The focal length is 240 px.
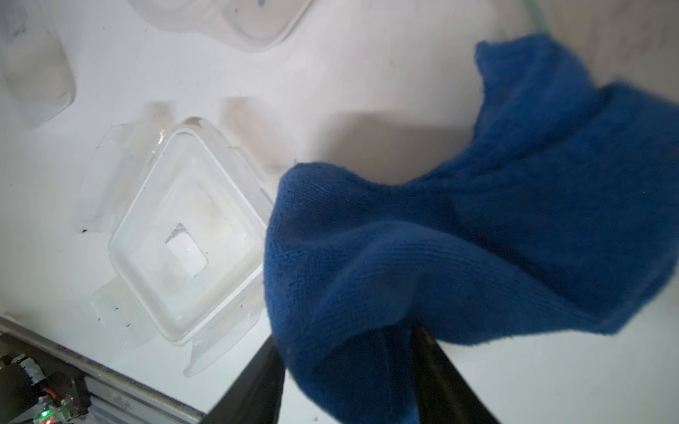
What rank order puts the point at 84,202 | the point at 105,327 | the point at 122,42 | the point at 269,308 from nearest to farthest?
the point at 269,308 → the point at 122,42 → the point at 84,202 → the point at 105,327

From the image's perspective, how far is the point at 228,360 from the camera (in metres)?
0.20

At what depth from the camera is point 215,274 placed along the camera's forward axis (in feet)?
0.61

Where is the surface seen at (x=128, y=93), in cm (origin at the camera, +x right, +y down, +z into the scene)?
(-16.0, -8.0, 17.6)

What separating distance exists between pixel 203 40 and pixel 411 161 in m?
0.15

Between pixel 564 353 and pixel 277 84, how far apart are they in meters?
0.21

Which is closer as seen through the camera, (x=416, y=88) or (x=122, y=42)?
(x=416, y=88)

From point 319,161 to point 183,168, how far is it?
0.11 m

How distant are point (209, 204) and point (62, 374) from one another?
14.01 inches

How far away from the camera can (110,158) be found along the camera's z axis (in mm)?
196

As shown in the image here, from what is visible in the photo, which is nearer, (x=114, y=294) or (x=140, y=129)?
(x=140, y=129)

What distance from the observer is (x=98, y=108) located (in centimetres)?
18.9

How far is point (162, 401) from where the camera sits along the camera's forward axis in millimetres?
260

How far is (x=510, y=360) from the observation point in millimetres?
134

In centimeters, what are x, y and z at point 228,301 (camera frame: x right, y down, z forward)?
(-9.2, 6.9, 18.9)

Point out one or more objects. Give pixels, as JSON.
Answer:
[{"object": "blue cloth", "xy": [477, 220]}]

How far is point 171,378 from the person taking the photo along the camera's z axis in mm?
239

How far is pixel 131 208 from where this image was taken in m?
0.20
